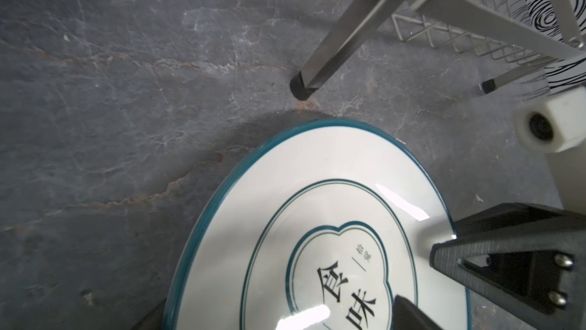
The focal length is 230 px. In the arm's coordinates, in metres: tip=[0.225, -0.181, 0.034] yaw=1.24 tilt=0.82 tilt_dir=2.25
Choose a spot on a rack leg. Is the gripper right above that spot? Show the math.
Rack leg: at (302, 87)
Spot straight below the gripper: (264, 295)
Offset right in the image ≈ 0.025 m
Offset up in the image ≈ 0.112 m
Image right, in the arm's axes = (cos(yaw), sin(yaw)) = (cos(1.24), sin(1.24)) = (0.325, 0.946)
Image up, in the arm's axes = (-sin(yaw), cos(yaw)) = (-0.946, 0.325)
Move = offset right × image right + offset up × image up = 0.025 × (0.325, 0.946) + 0.112 × (-0.946, 0.325) = (-0.098, 0.060) m
New position = tip + move = (0.225, -0.181) + (-0.098, 0.060) = (0.127, -0.121) m
Distance to move = √((-0.098)² + 0.060²) = 0.115 m
Lined up (within 0.02 m)? 0.115 ≥ 0.02, so no
